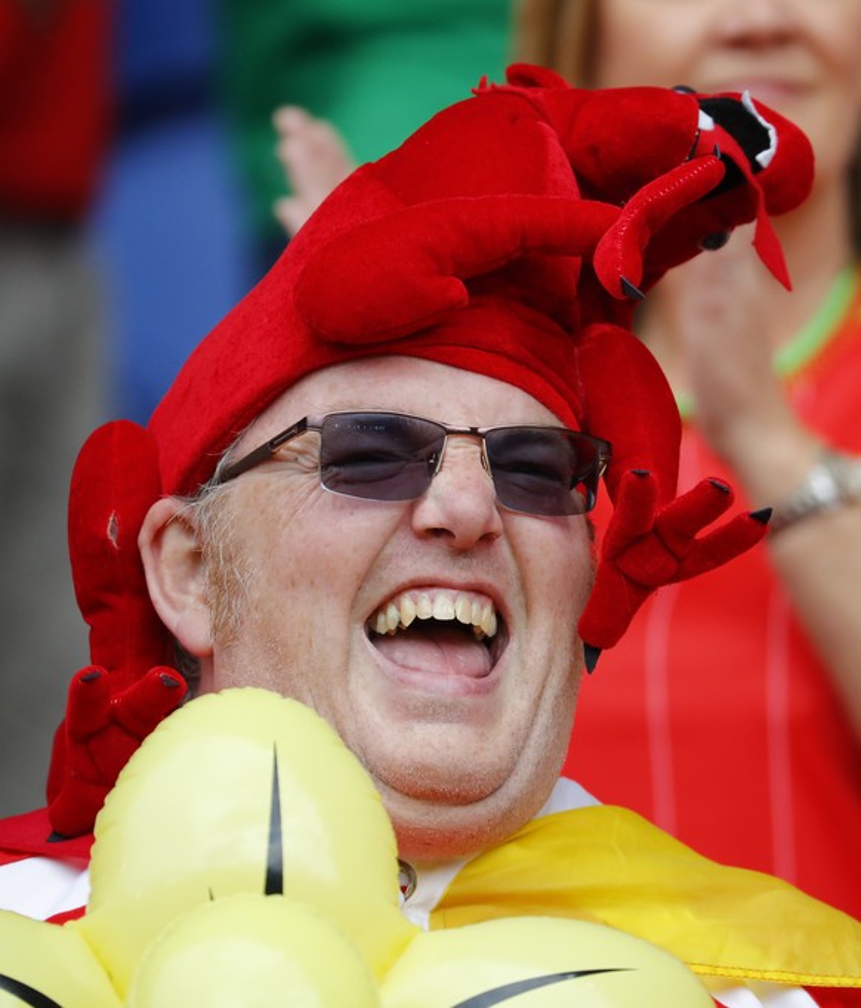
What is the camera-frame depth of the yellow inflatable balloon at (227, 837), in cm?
580.4
